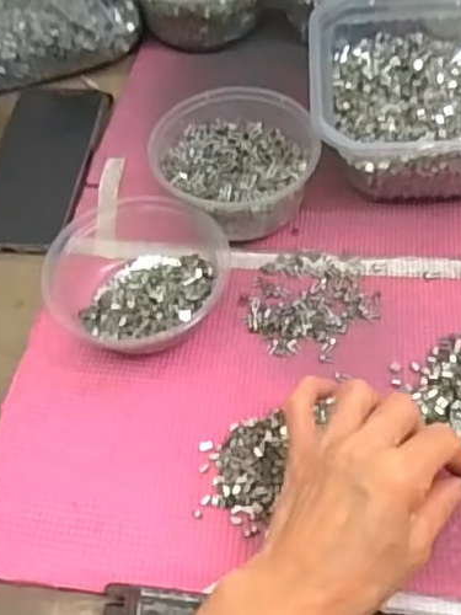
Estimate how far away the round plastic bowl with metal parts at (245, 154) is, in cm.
51.1
